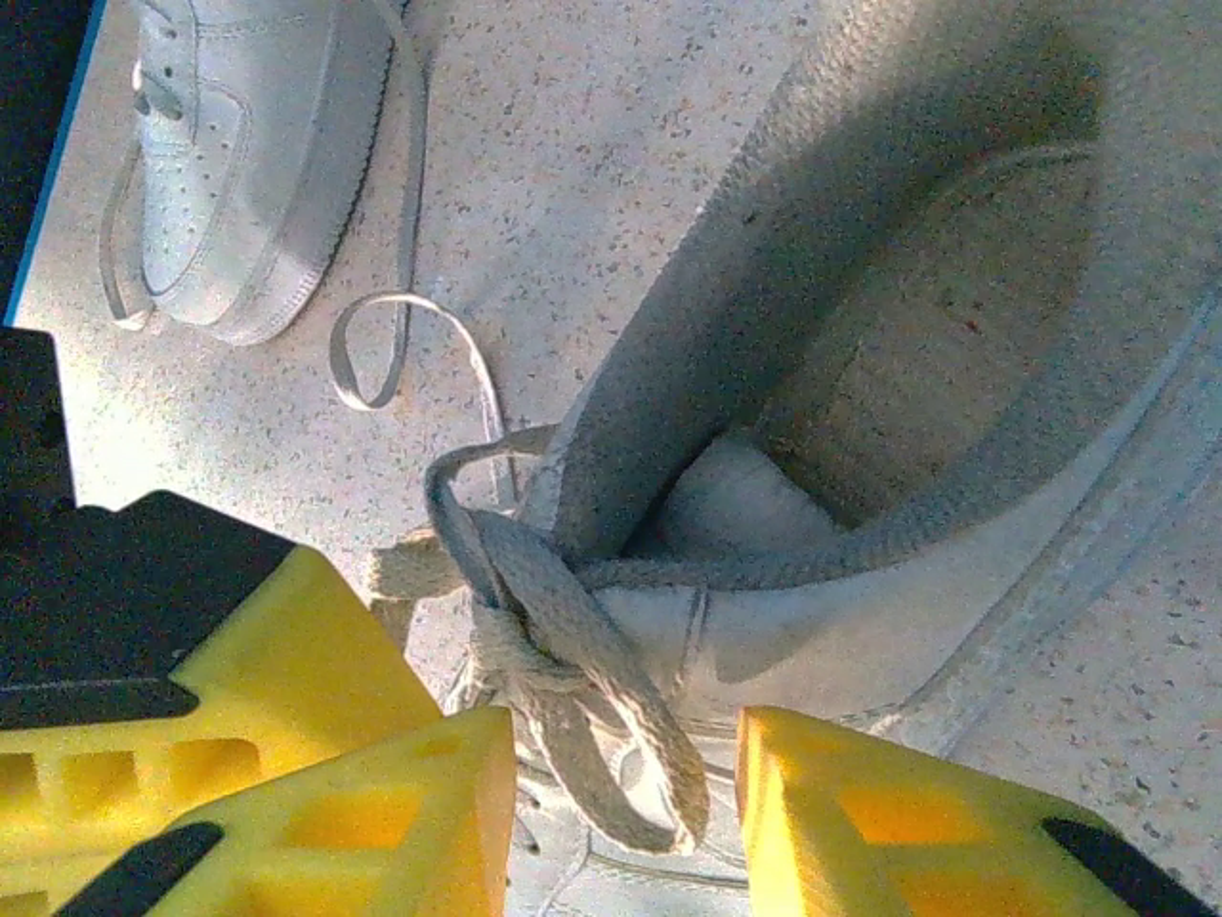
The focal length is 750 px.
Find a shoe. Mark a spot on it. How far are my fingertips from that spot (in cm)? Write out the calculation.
Where the fingertips would meet: at (624, 744), depth ≈ 9.3 cm
Shoe: at (930, 323), depth ≈ 15.2 cm
Ahead = object depth - fingertip depth = 15.2 - 9.3 = 5.9 cm
Right of the fingertips ≈ 6.3 cm
Down from the fingertips ≈ -6.4 cm
Straight-line distance = √(ahead² + right² + down²) = √(5.9² + 6.3² + (-6.4)²) = 10.7 cm
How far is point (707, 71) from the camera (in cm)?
22.3
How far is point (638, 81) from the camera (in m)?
0.238
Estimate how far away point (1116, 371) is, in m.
0.081
